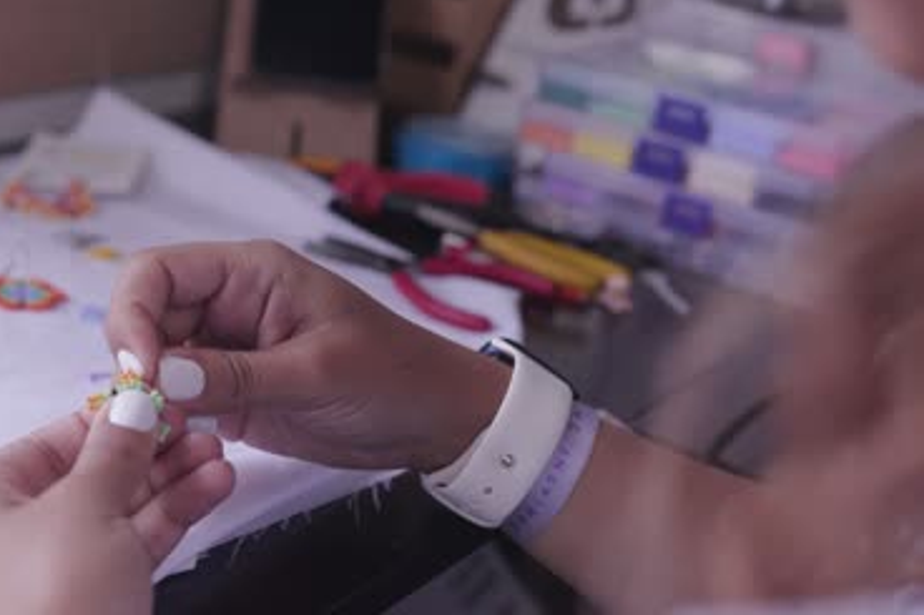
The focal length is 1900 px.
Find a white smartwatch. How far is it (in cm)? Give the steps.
Location: (508, 443)
Edge pixels: (465, 518), (546, 367)
Span in pixels = √((546 − 465)² + (518 − 367)²) = 171 px
Actual span ≈ 6.6 cm
Distance = focal length × actual span / span in pixels = 1900 × 6.6 / 171 = 73.3 cm
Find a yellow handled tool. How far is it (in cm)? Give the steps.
Location: (538, 262)
Edge pixels: (475, 237), (601, 287)
Span in pixels = √((601 − 475)² + (287 − 237)²) = 136 px
Actual span ≈ 6.5 cm
Distance = focal length × actual span / span in pixels = 1900 × 6.5 / 136 = 90.8 cm
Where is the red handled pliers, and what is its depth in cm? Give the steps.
Location: (400, 282)
Edge pixels: (310, 242), (488, 330)
Span in pixels = √((488 − 310)² + (330 − 242)²) = 199 px
Actual span ≈ 9.1 cm
Distance = focal length × actual span / span in pixels = 1900 × 9.1 / 199 = 86.9 cm
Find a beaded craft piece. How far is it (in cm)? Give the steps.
Location: (48, 202)
Edge pixels: (1, 197), (94, 204)
Span in pixels = √((94 − 1)² + (204 − 197)²) = 93 px
Actual span ≈ 4.5 cm
Distance = focal length × actual span / span in pixels = 1900 × 4.5 / 93 = 91.9 cm
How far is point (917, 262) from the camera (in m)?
0.54
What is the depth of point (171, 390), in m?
0.67
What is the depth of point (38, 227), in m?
0.89
